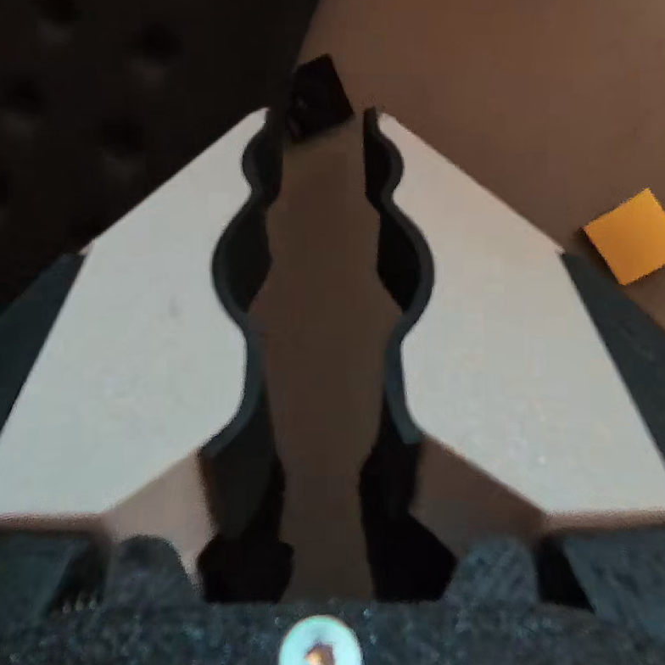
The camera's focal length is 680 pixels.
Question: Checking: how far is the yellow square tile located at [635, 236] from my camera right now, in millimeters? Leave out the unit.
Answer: 154

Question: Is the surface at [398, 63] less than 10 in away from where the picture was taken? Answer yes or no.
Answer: yes

